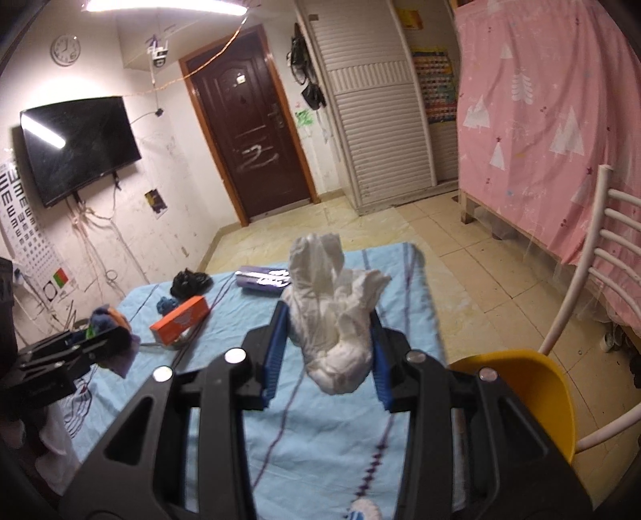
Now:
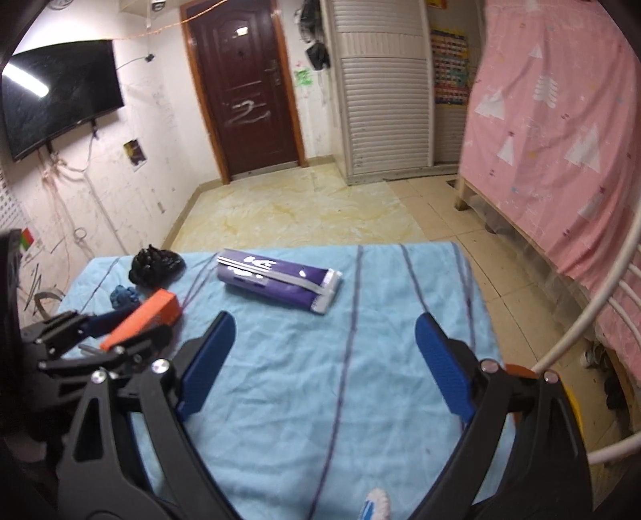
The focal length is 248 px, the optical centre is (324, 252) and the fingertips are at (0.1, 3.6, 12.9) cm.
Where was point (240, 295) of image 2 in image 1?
[253, 294]
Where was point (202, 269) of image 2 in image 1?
[225, 282]
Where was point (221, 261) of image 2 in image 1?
[239, 273]
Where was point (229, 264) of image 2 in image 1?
[245, 275]
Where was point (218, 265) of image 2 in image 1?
[236, 277]
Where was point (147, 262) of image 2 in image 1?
[185, 279]
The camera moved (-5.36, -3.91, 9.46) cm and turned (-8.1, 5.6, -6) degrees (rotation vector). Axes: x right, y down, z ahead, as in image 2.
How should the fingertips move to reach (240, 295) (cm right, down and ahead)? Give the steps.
Match in image 1: (253, 294)
Lens distortion: small
With the camera's turn undone = (253, 294) rotated by (8.1, -5.6, 6) degrees = (225, 250)
Parallax in y = 250 - 295 = -45 px
Pixels from centre = 250 - 252 = -2 px
Depth = (focal length * move down - pixels from centre * move ahead) / parallax = (248 * (-3.91) - (-2) * 9.46) / (-45) = (-969.68 - (-18.92)) / (-45) = -950.76 / (-45) = 21.1 cm
Right of the camera ≈ -7.6 cm
Down from the camera ≈ 3.9 cm
Offset = (right, down, depth) - fingertips = (-7.6, 3.9, 21.1) - (0.1, 3.6, 12.9) = (-7.7, 0.3, 8.2) cm
If I closed now, would that point be between the fingertips? no
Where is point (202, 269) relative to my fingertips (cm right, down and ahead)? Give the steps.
Match in image 1: (225, 282)
Lens distortion: small
With the camera's turn undone = (225, 282) rotated by (8.1, -5.6, 6) degrees = (195, 235)
Parallax in y = 235 - 269 = -34 px
Pixels from centre = 235 - 252 = -17 px
Depth = (focal length * move down - pixels from centre * move ahead) / parallax = (248 * (-3.91) - (-17) * 9.46) / (-34) = (-969.68 - (-160.82)) / (-34) = -808.86 / (-34) = 23.8 cm
Right of the camera ≈ -12.9 cm
Down from the camera ≈ 1.8 cm
Offset = (right, down, depth) - fingertips = (-12.9, 1.8, 23.8) - (0.1, 3.6, 12.9) = (-13.0, -1.8, 10.9) cm
If I closed now, would that point be between the fingertips? no
